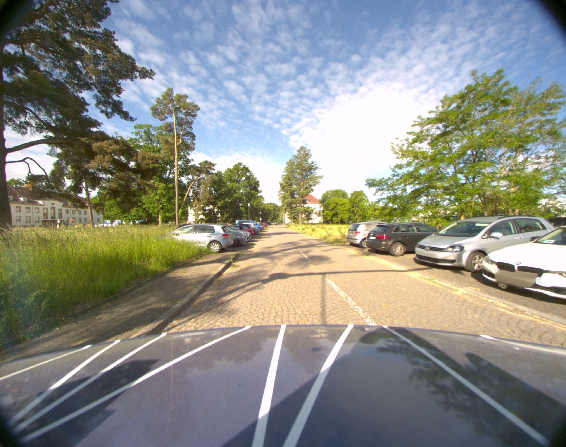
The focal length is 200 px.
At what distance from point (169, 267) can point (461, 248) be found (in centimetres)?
867

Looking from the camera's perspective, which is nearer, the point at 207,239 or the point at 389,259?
the point at 389,259

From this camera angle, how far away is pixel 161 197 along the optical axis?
55.2 metres

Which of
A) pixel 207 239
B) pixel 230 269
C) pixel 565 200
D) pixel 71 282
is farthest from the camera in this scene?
pixel 565 200

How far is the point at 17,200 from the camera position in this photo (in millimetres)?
74402

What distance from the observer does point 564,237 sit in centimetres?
457

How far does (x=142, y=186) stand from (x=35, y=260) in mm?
7513

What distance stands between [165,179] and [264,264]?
60547mm

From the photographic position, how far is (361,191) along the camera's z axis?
2541 inches

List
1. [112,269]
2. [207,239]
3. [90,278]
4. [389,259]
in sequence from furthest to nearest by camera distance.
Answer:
[207,239], [389,259], [112,269], [90,278]

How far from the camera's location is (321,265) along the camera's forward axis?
24.1 feet

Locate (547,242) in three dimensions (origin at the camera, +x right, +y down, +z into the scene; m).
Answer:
(6.16, 0.40, 4.65)

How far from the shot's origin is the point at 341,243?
556 inches

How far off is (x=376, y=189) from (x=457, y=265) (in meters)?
10.1

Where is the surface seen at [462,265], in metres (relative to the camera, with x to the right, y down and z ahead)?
(5.05, 1.14, 5.63)

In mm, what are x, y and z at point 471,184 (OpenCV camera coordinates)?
(10974, -2382, 11644)

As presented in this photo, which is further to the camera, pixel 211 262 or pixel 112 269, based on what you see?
pixel 211 262

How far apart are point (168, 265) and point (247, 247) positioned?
723 centimetres

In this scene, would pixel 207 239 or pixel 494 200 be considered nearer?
pixel 207 239

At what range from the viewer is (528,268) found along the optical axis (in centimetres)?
383

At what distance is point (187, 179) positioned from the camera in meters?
59.0

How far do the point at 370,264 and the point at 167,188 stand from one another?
177 feet

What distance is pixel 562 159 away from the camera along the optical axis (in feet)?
38.4
